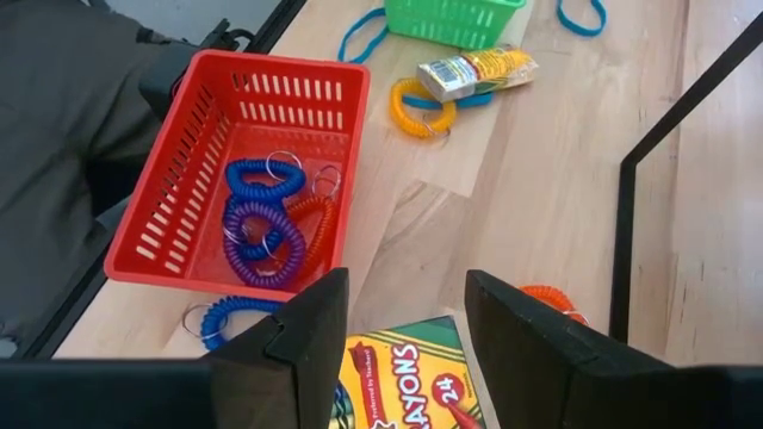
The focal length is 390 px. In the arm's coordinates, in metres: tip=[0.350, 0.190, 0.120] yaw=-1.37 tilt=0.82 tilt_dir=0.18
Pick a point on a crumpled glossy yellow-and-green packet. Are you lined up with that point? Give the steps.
Crumpled glossy yellow-and-green packet: at (477, 73)
Where the gripper would land, going straight down: (394, 341)
Gap right in the image: about 0.064 m
Gap up in the image: about 0.189 m
Image right, in the arm's axes = (cos(yaw), sin(yaw)) = (cos(-1.37), sin(-1.37)) = (0.199, -0.980)
Image up, in the arm's axes = (-sin(yaw), cos(yaw)) = (0.980, 0.199)
Move = gap right * image right + gap up * image up = 0.064 * (0.199, -0.980) + 0.189 * (0.980, 0.199) = (0.198, -0.025) m
Goal = tip + move = (0.350, 0.190) + (0.198, -0.025) = (0.548, 0.165) m
Distance to move = sqrt(0.198^2 + (-0.025)^2) = 0.200 m
Lined up (within 0.02 m)? 0.200 >= 0.02, so no
